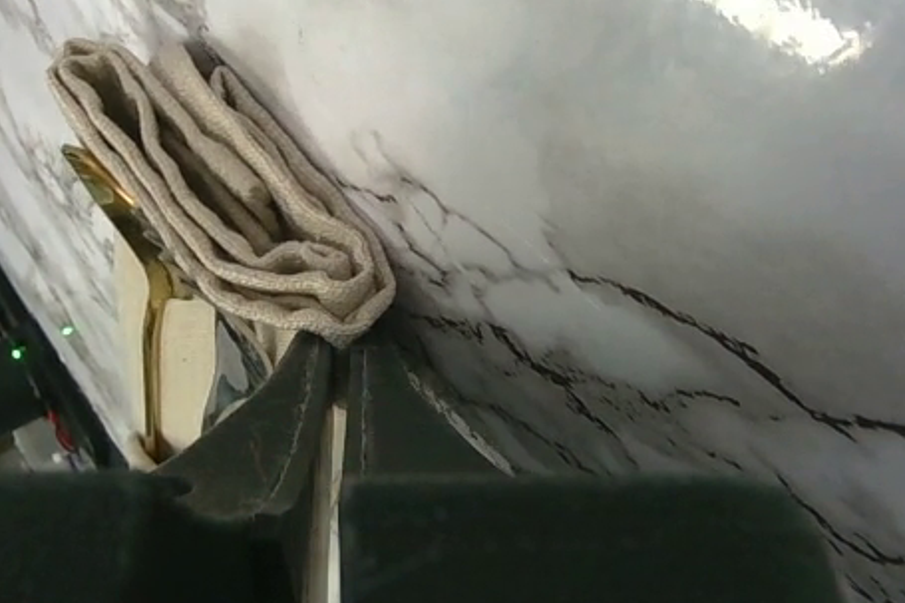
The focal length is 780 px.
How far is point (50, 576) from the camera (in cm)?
3.1
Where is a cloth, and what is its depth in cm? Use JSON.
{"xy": [251, 221], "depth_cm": 14.9}
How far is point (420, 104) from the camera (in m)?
0.117
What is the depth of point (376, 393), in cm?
10.4
